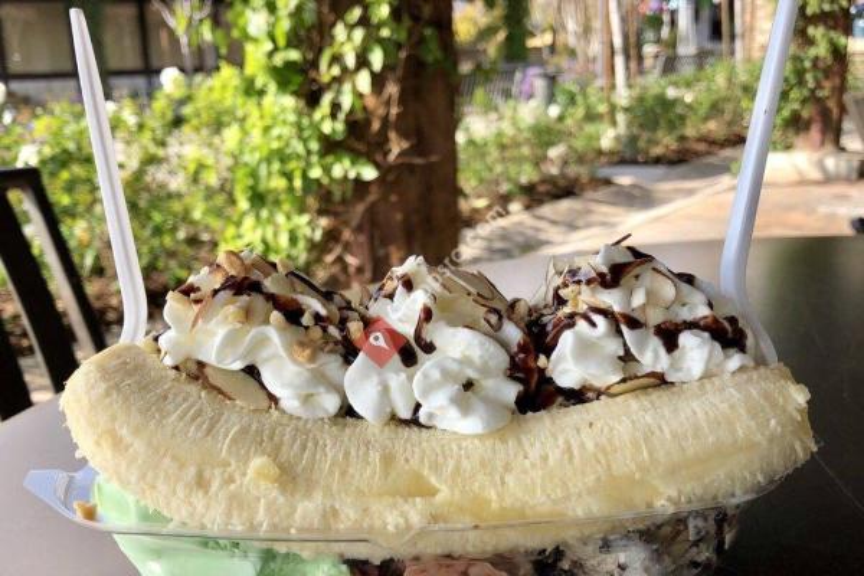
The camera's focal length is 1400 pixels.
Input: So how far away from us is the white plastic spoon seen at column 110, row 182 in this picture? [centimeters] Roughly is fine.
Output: about 36 centimeters
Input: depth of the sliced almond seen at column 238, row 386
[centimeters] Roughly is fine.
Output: about 35 centimeters
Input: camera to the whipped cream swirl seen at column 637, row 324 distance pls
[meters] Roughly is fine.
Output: about 0.35 meters
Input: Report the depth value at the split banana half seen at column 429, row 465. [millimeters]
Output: about 335 millimeters
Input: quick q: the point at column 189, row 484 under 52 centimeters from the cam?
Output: yes
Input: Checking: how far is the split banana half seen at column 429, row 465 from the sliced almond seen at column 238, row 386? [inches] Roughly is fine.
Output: about 2 inches
